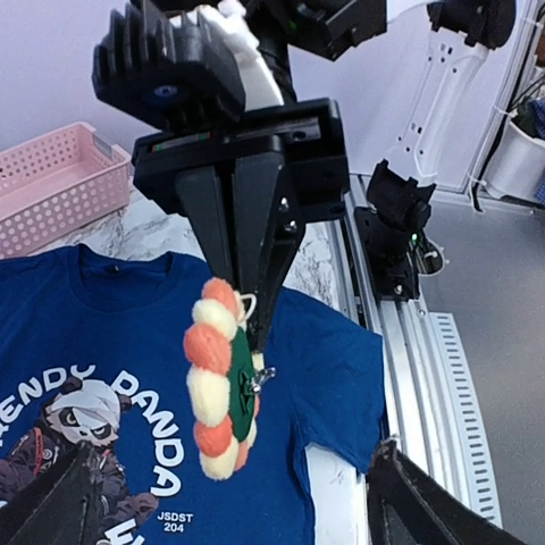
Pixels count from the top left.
In this image, the shirt seen at <45, 352> sits on the gripper's left.
Measured along the approach axis, the fingertips are short of the shirt seen at <45, 352> by 265 millimetres.
